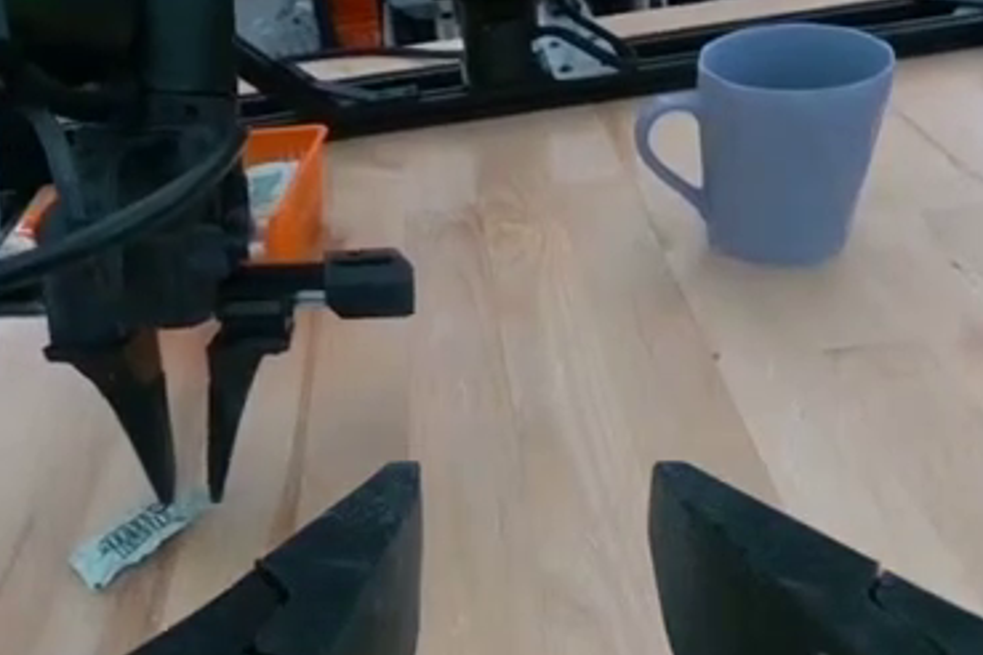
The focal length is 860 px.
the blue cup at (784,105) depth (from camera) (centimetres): 37.9
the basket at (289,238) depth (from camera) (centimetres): 46.7
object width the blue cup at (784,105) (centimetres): 10.9
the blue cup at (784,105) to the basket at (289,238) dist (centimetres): 25.5
